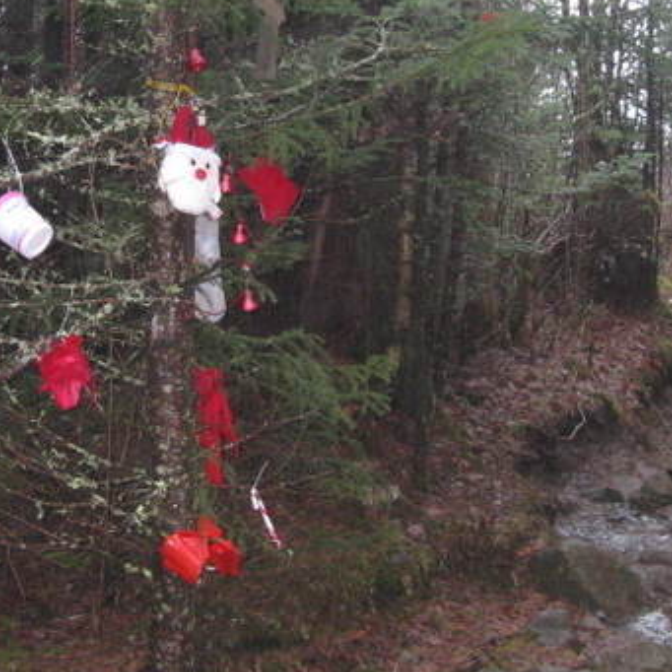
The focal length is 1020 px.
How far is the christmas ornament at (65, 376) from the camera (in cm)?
484.4
